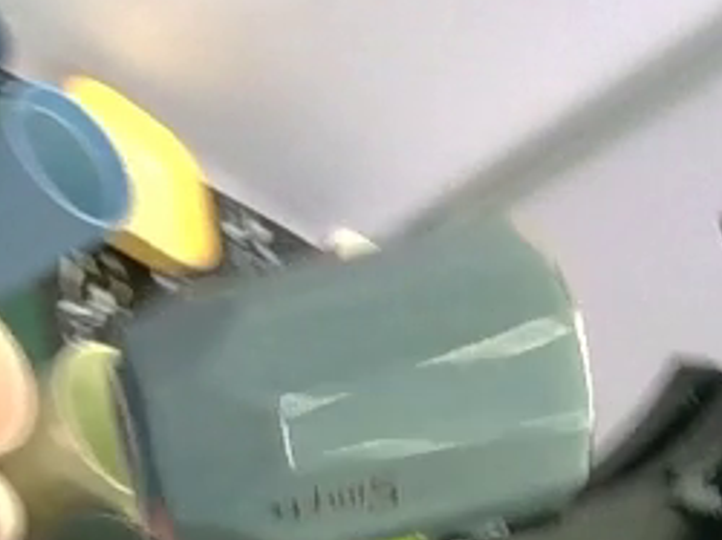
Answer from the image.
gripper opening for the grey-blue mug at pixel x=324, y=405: 71 mm
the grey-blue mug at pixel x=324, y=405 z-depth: 264 mm
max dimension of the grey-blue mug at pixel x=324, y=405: 112 mm
